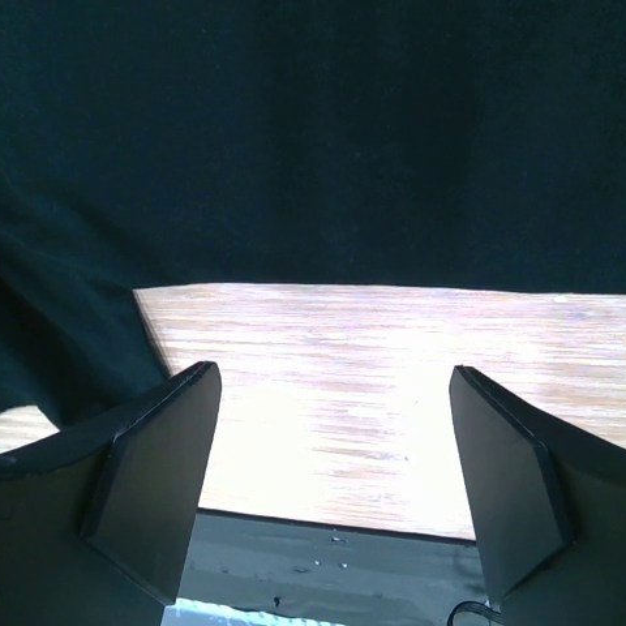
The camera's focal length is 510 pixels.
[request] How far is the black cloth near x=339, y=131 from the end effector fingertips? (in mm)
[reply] About 85mm.
